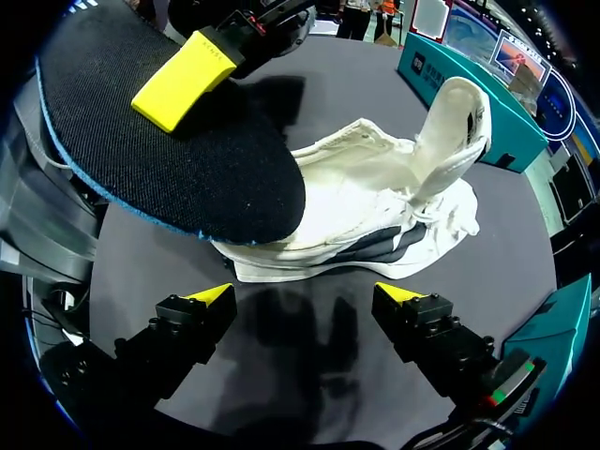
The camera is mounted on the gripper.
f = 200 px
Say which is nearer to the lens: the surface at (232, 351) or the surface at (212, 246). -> Pretty sure it's the surface at (232, 351).
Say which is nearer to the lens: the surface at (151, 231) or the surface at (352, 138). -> Pretty sure it's the surface at (352, 138).
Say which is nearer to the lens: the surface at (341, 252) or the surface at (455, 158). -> Pretty sure it's the surface at (455, 158).
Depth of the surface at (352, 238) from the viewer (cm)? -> I'd say 11.0cm.
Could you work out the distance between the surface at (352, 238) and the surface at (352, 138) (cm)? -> Close to 6.8cm.
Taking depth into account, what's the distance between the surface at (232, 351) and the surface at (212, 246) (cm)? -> Approximately 11.3cm.
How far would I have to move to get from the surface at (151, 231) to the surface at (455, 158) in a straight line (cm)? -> Around 29.9cm, point to point.
